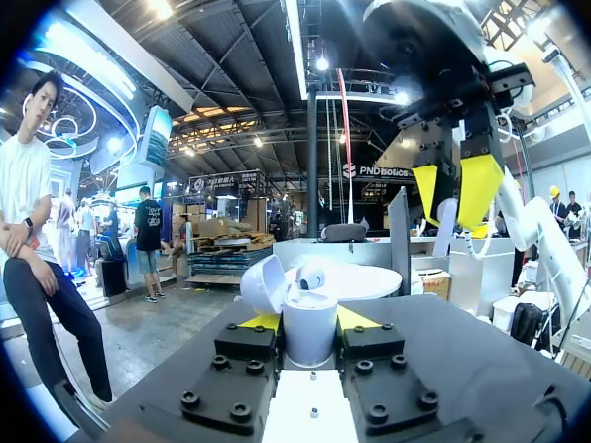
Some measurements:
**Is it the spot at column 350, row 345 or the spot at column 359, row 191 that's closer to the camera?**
the spot at column 350, row 345

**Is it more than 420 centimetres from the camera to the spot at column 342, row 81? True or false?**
false

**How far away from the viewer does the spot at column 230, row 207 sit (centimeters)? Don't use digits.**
five hundred thirteen centimetres

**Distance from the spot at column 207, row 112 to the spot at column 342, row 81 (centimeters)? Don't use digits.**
three hundred sixty-three centimetres

